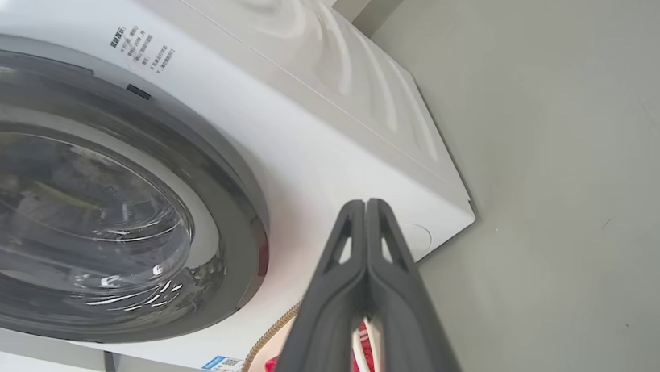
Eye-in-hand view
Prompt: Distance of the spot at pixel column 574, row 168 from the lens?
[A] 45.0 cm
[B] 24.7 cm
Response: A

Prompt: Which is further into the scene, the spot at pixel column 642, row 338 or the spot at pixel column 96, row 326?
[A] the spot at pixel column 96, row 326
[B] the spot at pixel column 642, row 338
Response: A

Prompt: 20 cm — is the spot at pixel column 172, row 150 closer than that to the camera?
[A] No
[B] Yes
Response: A

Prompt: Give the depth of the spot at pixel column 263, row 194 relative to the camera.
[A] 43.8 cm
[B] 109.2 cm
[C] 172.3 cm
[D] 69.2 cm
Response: A

